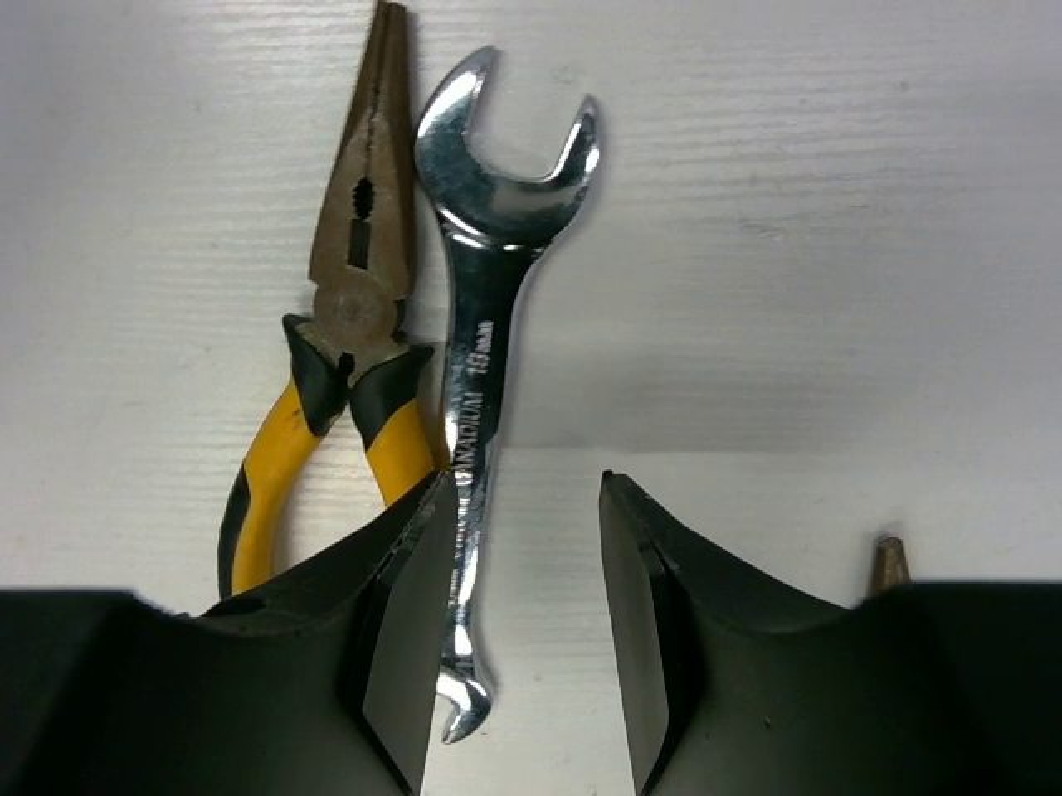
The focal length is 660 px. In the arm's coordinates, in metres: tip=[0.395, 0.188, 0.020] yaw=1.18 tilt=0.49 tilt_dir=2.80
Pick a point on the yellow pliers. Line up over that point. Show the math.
Yellow pliers: at (359, 315)
Where the gripper would land: (527, 459)
Gap right in the picture ≈ -0.034 m
Gap up in the picture ≈ 0.039 m
Picture right, in the arm's axes = (cos(yaw), sin(yaw)) = (cos(1.18), sin(1.18)) = (0.381, 0.925)
Picture up, in the arm's axes = (-sin(yaw), cos(yaw)) = (-0.925, 0.381)
Move = gap right × picture right + gap up × picture up = -0.034 × (0.381, 0.925) + 0.039 × (-0.925, 0.381) = (-0.049, -0.017) m
Target = tip + move = (0.395, 0.188) + (-0.049, -0.017) = (0.346, 0.171) m
Length of the move = √((-0.049)² + (-0.017)²) = 0.052 m
Lined up before the move (within 0.02 m)? 0.052 ≥ 0.02, so no
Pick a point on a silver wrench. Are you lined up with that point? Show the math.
Silver wrench: at (472, 367)
Where the gripper would land: (527, 459)
Gap right in the picture ≈ -0.012 m
Gap up in the picture ≈ 0.026 m
Picture right, in the arm's axes = (cos(yaw), sin(yaw)) = (cos(1.18), sin(1.18)) = (0.381, 0.925)
Picture up, in the arm's axes = (-sin(yaw), cos(yaw)) = (-0.925, 0.381)
Move = gap right × picture right + gap up × picture up = -0.012 × (0.381, 0.925) + 0.026 × (-0.925, 0.381) = (-0.029, -0.001) m
Target = tip + move = (0.395, 0.188) + (-0.029, -0.001) = (0.366, 0.187) m
Length of the move = √((-0.029)² + (-0.001)²) = 0.029 m
Lined up (within 0.02 m)? 0.029 ≥ 0.02, so no
